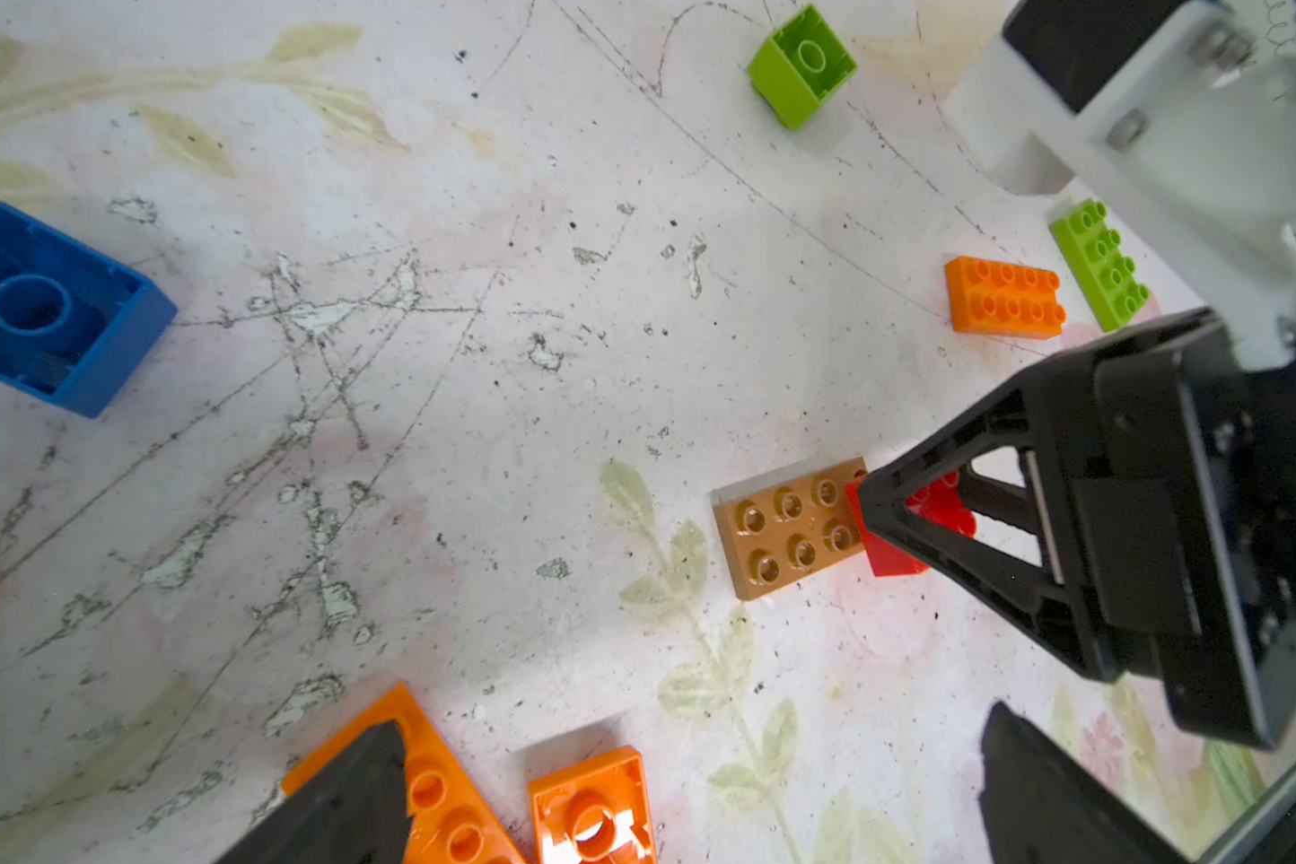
Operator: Is a leftward move in the image the correct choice for getting from the blue square near [24, 304] to the green square near [802, 65]?
Robot: no
Operator: Consider two claims. First: the blue square near [24, 304] is farther from the lens than the green square near [802, 65]. Second: the green square near [802, 65] is farther from the lens than the blue square near [24, 304]. Which one is correct, the first claim or the second claim?
Robot: the second claim
Operator: Which way should the wrist camera pan, left or right, to bring the blue square near [24, 304] to the middle of the image?
Robot: left
Operator: With only the camera's flash as light, would the green square near [802, 65] receive more flash light than the blue square near [24, 304]?
Robot: no
Operator: If you crop this photo from the top edge downward, is the green square near [802, 65] the last of the two to be cut away, compared with the blue square near [24, 304]?
Robot: no
